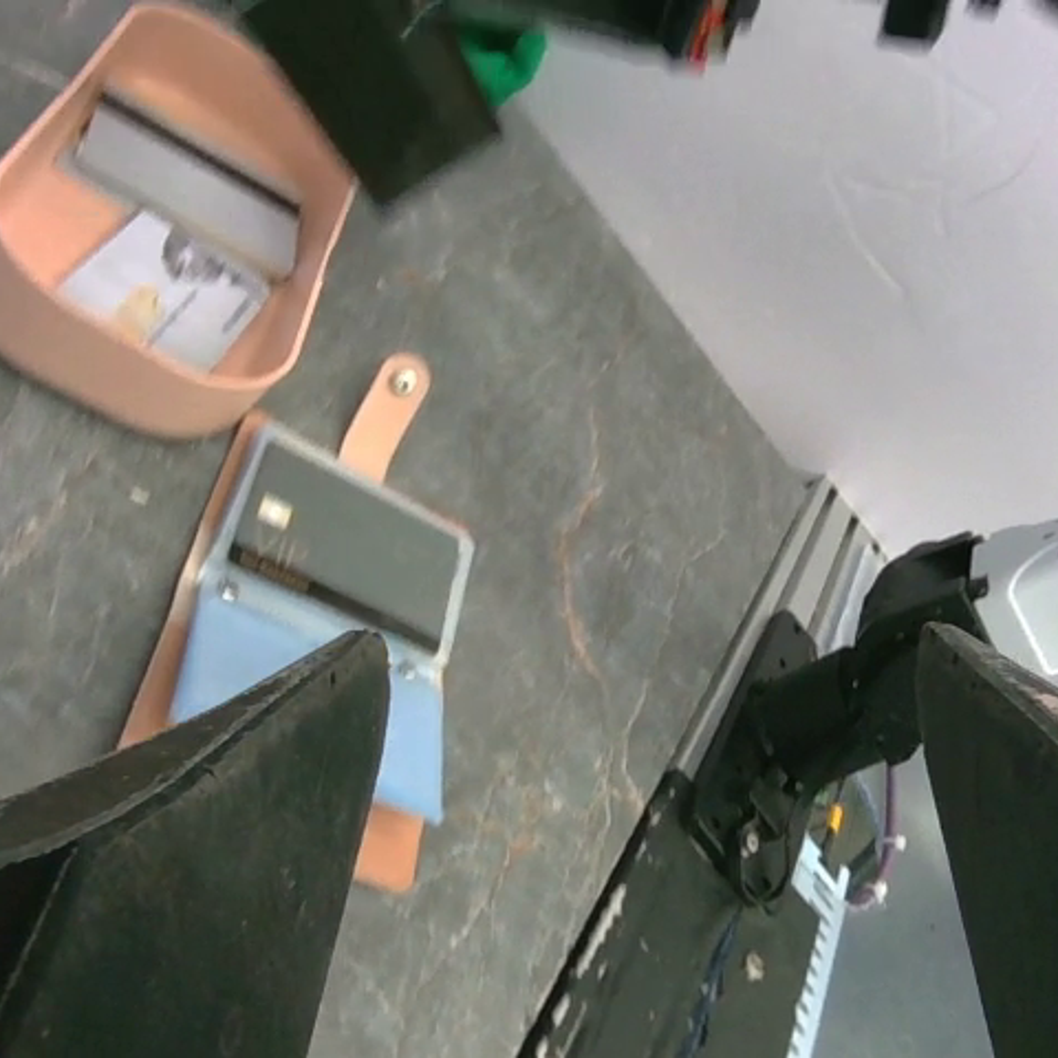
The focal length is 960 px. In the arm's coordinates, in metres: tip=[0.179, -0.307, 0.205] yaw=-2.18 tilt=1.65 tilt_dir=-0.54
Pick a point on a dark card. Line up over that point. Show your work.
Dark card: pixel (353, 554)
Where the gripper would land: (127, 985)
Offset right in the picture ~ 0.016 m
Offset up in the picture ~ 0.152 m
Picture right, in the arm's axes = (cos(yaw), sin(yaw)) = (cos(-2.18), sin(-2.18)) = (-0.572, -0.820)
Picture up, in the arm's axes = (-sin(yaw), cos(yaw)) = (0.820, -0.572)
Move = offset right * picture right + offset up * picture up = 0.016 * (-0.572, -0.820) + 0.152 * (0.820, -0.572) = (0.115, -0.100) m
Target = tip + move = (0.179, -0.307) + (0.115, -0.100) = (0.294, -0.407) m
Length of the move = sqrt(0.115**2 + (-0.100)**2) = 0.152 m
Lined up before the move (within 0.02 m)? 0.152 >= 0.02, so no
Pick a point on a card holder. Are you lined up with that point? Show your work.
Card holder: pixel (404, 397)
Where the gripper would land: (127, 985)
Offset right in the picture ~ 0.013 m
Offset up in the picture ~ 0.235 m
Picture right, in the arm's axes = (cos(yaw), sin(yaw)) = (cos(-2.18), sin(-2.18)) = (-0.572, -0.820)
Picture up, in the arm's axes = (-sin(yaw), cos(yaw)) = (0.820, -0.572)
Move = offset right * picture right + offset up * picture up = 0.013 * (-0.572, -0.820) + 0.235 * (0.820, -0.572) = (0.185, -0.145) m
Target = tip + move = (0.179, -0.307) + (0.185, -0.145) = (0.364, -0.452) m
Length of the move = sqrt(0.185**2 + (-0.145)**2) = 0.235 m
Lined up (within 0.02 m)? 0.235 >= 0.02, so no
